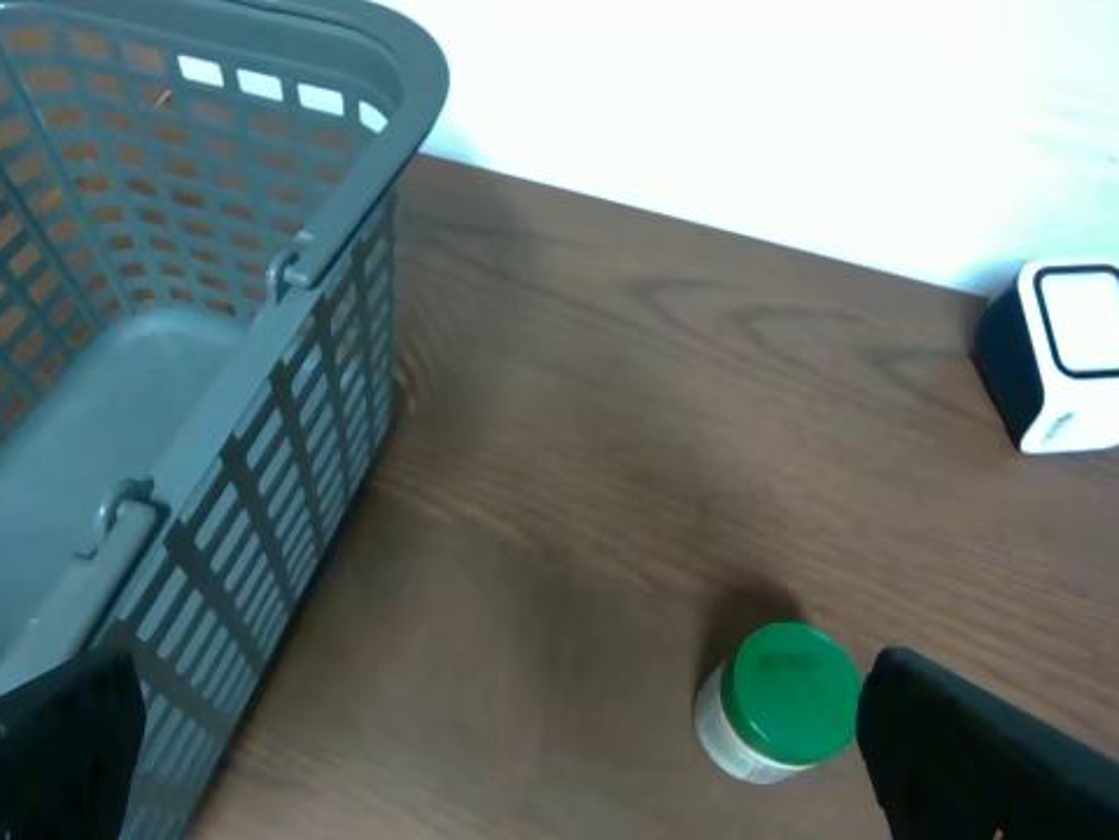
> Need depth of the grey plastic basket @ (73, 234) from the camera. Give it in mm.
486 mm
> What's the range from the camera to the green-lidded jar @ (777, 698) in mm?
372 mm
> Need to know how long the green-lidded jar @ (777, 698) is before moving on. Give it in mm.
93 mm
